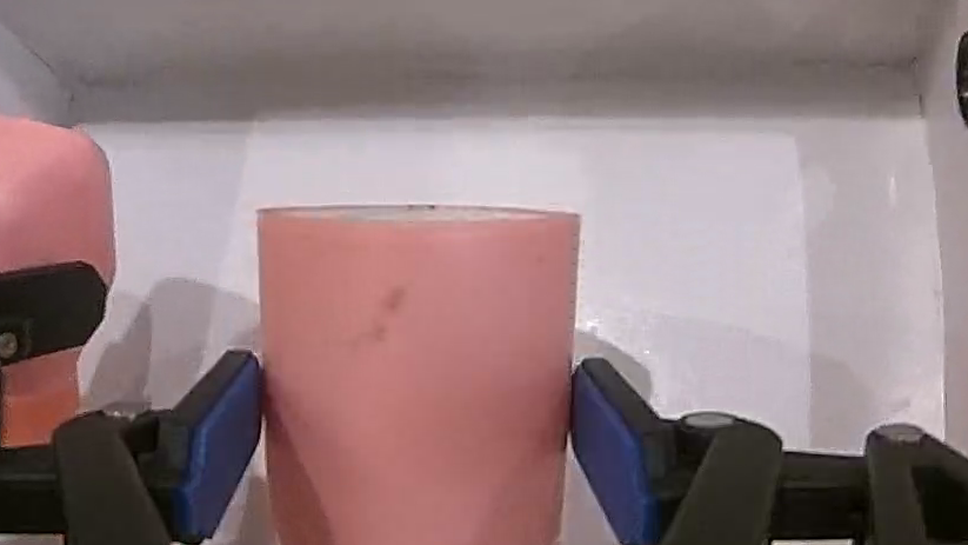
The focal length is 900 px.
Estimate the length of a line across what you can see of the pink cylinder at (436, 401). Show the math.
Physical span ~ 4.3 cm
Edge pixels: (266, 401), (568, 401)
Span in pixels = 568 - 266 = 302 px
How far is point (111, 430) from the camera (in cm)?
9.4
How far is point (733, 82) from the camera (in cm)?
22.3
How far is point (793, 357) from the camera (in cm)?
19.2
